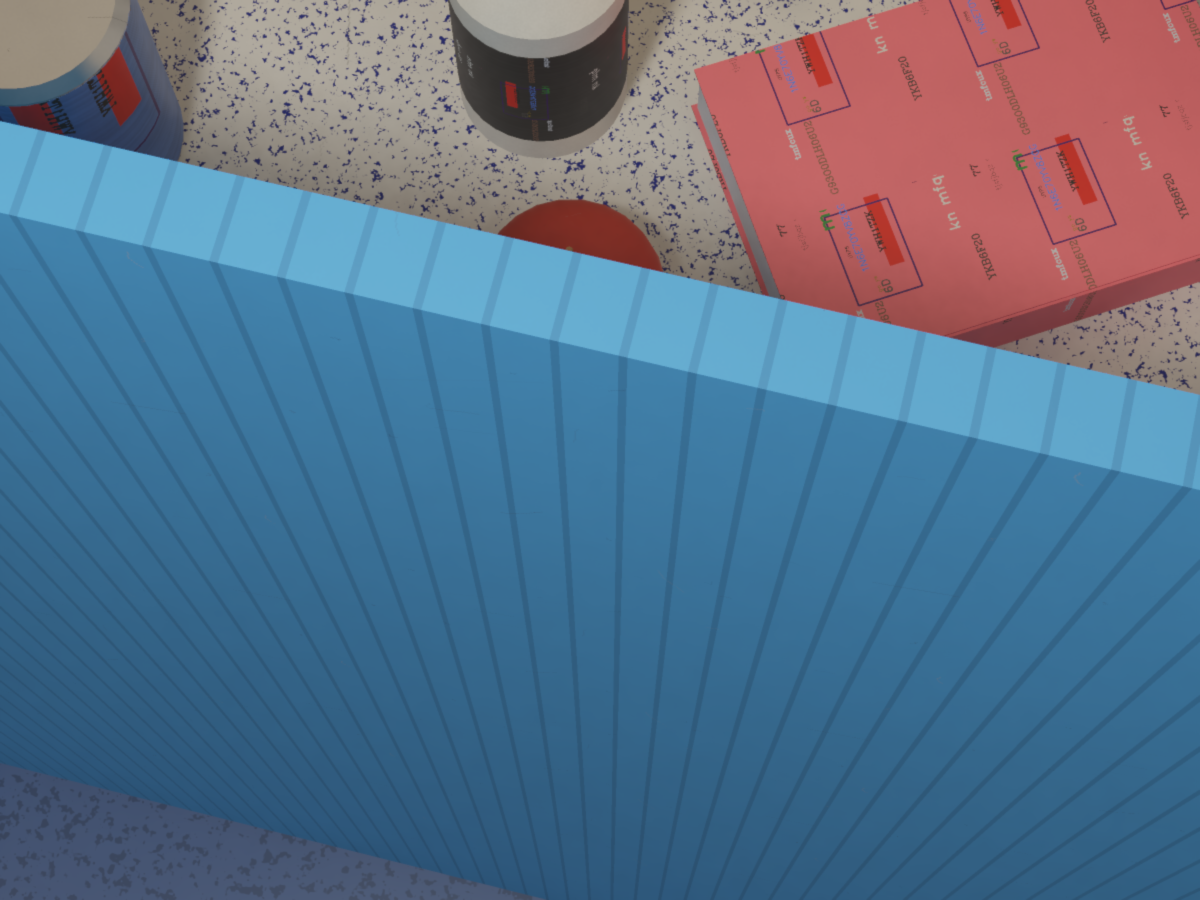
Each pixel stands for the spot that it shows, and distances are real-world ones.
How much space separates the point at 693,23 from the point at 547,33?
0.124 metres

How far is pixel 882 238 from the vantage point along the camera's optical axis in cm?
81.8

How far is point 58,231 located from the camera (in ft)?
1.570

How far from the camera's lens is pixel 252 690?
3.246 ft

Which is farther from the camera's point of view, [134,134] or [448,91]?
[448,91]

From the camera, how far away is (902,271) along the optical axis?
0.814m

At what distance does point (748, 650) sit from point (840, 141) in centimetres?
22.8

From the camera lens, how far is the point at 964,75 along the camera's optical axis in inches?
32.95

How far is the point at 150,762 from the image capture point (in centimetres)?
133.2

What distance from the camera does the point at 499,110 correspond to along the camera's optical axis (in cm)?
83.0

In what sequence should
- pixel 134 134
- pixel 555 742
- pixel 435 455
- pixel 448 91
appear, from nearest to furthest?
pixel 435 455 < pixel 134 134 < pixel 448 91 < pixel 555 742

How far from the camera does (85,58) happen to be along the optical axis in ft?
2.468

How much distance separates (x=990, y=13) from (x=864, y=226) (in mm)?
99

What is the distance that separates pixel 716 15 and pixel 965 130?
113 millimetres

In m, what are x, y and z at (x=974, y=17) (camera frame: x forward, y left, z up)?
(0.844, -0.139, 0.161)

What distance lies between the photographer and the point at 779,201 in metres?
0.822

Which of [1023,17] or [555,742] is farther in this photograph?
[555,742]

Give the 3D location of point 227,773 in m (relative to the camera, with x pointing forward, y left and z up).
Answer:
(1.291, 0.212, -0.184)

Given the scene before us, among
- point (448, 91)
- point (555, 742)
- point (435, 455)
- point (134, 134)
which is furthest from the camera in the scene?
point (555, 742)

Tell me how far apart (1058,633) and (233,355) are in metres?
0.222

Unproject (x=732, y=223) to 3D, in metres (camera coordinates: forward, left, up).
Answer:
(0.853, -0.050, 0.085)

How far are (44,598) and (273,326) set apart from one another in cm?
43.1
